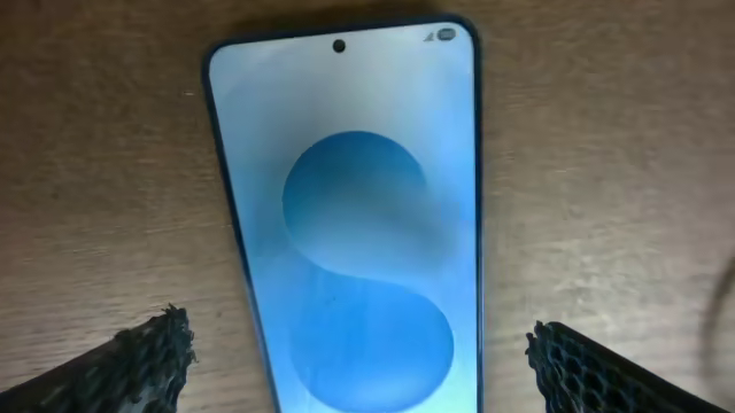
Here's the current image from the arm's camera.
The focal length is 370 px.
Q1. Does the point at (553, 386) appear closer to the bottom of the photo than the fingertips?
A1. yes

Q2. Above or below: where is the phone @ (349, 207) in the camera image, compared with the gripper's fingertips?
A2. above

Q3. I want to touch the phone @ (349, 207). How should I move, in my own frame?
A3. left: 5mm / up: 21mm / forward: 33mm

